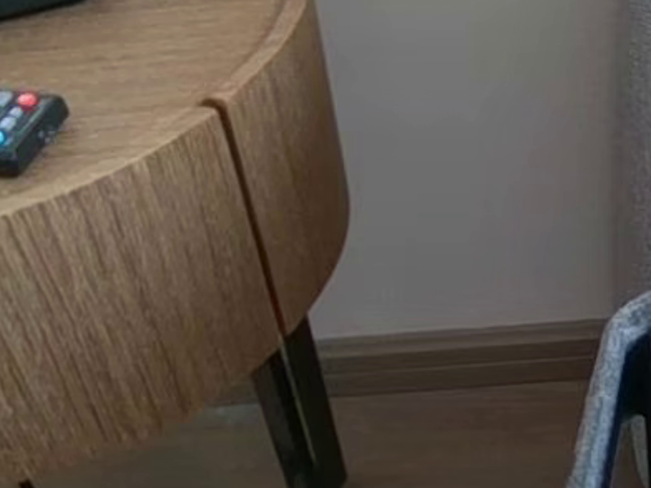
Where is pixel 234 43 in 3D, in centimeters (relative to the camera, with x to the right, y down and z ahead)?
(-3.9, -9.3, 54.5)

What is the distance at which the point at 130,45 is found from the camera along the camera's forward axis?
55.8 cm

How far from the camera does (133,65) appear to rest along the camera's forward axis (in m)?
0.545

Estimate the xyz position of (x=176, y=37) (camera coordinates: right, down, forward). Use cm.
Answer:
(-6.7, -9.8, 55.8)

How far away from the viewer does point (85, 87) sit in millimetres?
538

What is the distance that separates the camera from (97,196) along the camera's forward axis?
0.464 meters

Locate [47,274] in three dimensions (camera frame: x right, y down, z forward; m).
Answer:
(-0.107, 0.014, 0.462)

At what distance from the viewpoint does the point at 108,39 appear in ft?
1.856

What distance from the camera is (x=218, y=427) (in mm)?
1141

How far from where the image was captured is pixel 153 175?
0.474 meters

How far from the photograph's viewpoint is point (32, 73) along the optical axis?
1.818 feet

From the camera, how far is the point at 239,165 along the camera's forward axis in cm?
50.1
